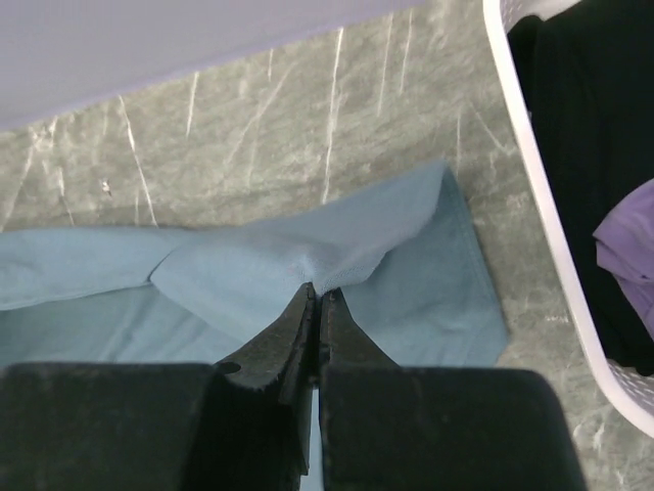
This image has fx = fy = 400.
(1) Straight-line distance, point (151, 318) to point (223, 46)?
A. 49.6 cm B. 27.6 cm
Solution: B
(2) how far away is point (223, 46) from the camera in this shot
A. 37.5 cm B. 26.4 cm
Solution: A
(3) From where this photo was taken, how far away is point (322, 318)?
A. 10.9 cm B. 21.1 cm
Solution: A
(4) What is the distance between the camera and point (218, 199)?
A. 39.1 cm B. 72.3 cm C. 133.6 cm
Solution: A
(5) At what distance from the camera does point (567, 230) appear?
A. 29.3 cm B. 92.4 cm C. 52.1 cm
Solution: A
(6) camera to point (85, 189) distance pls
A. 42.9 cm B. 29.4 cm
Solution: A
(7) Is point (151, 318) in front of point (431, 276), as seen from the camera?
A. Yes B. No
Solution: B
